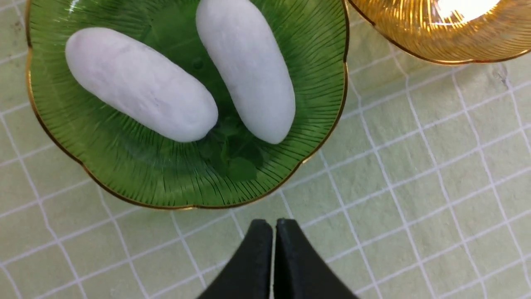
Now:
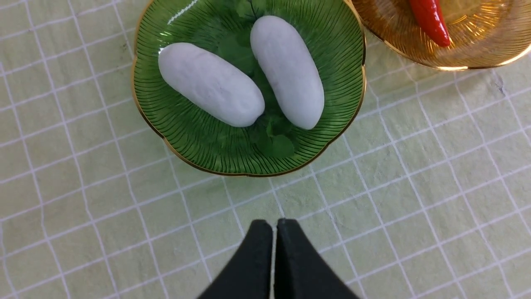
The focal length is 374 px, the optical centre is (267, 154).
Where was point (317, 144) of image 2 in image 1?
[286, 160]
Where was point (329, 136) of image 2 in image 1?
[300, 150]
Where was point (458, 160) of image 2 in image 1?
[448, 167]
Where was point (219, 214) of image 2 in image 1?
[166, 246]
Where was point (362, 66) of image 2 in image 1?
[344, 59]
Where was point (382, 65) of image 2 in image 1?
[367, 51]
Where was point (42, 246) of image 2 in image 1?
out of view
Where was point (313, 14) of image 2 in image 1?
out of view
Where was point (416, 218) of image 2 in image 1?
[397, 235]
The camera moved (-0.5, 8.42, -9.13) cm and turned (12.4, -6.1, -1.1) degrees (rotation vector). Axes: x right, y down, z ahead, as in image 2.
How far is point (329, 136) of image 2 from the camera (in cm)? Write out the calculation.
In image 1: (300, 150)
Lens distortion: small
Corrected for the turn = (300, 150) rotated by (-12.4, 6.1, 1.1) degrees = (341, 234)
Disparity in y = 234 - 136 = 98 px
Pixels from centre = 234 - 154 = 80 px
Depth = (focal length × move down - pixels from centre × move ahead) / disparity = (374 × 8.42 - 80 × (-9.13)) / 98 = (3149.08 - (-730.4)) / 98 = 3879.48 / 98 = 39.6 cm
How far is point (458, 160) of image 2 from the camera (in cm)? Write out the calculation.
In image 1: (448, 167)
Lens distortion: small
Corrected for the turn = (448, 167) rotated by (-12.4, 6.1, 1.1) degrees = (506, 258)
Disparity in y = 258 - 160 = 98 px
Pixels from centre = 258 - 154 = 104 px
Depth = (focal length × move down - pixels from centre × move ahead) / disparity = (374 × 8.42 - 104 × (-9.13)) / 98 = (3149.08 - (-949.52)) / 98 = 4098.6 / 98 = 41.8 cm
